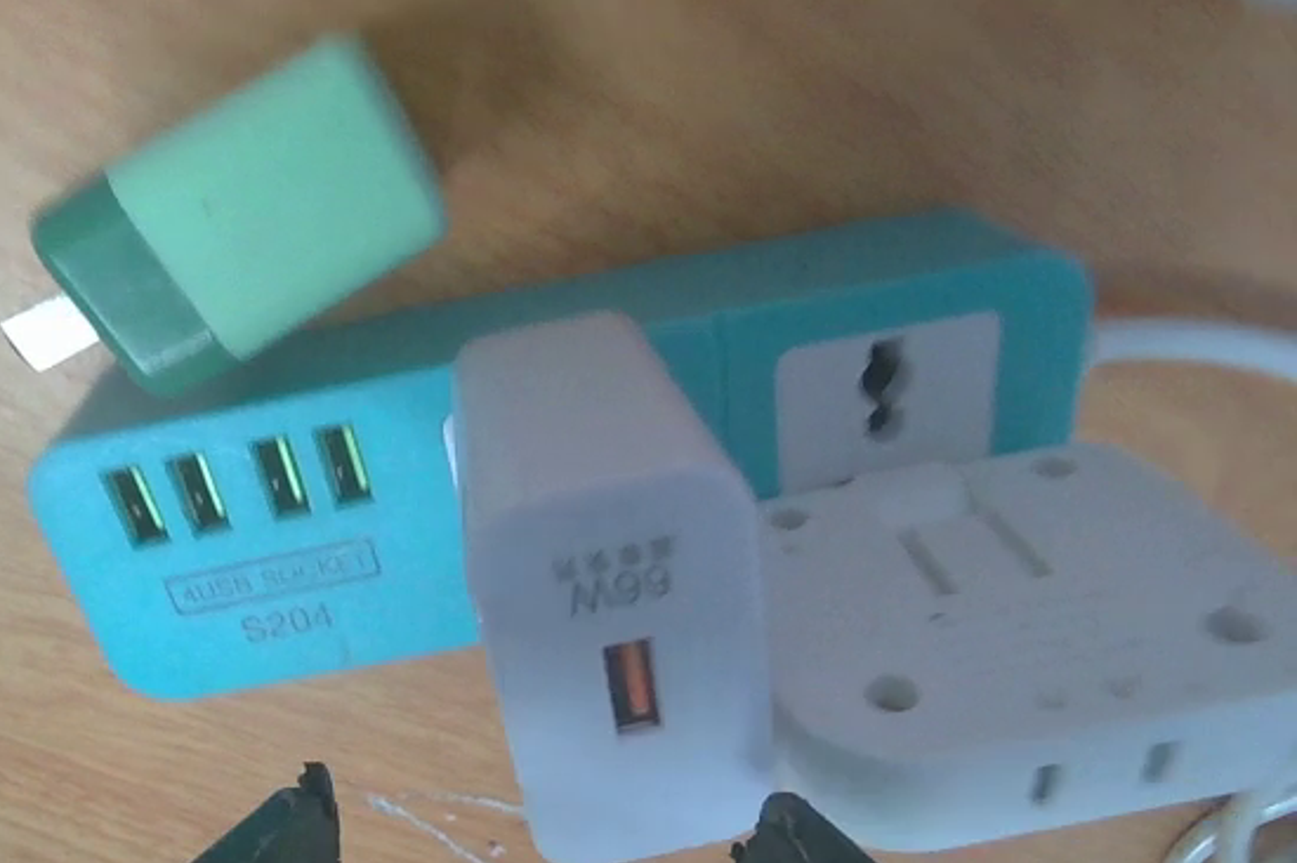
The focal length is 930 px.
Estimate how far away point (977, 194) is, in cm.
15.6
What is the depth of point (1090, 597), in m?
0.112
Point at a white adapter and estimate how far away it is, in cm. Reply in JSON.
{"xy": [614, 529], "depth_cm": 8.7}
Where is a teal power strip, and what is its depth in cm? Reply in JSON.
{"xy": [251, 531], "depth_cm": 13.9}
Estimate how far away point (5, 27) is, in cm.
13.0
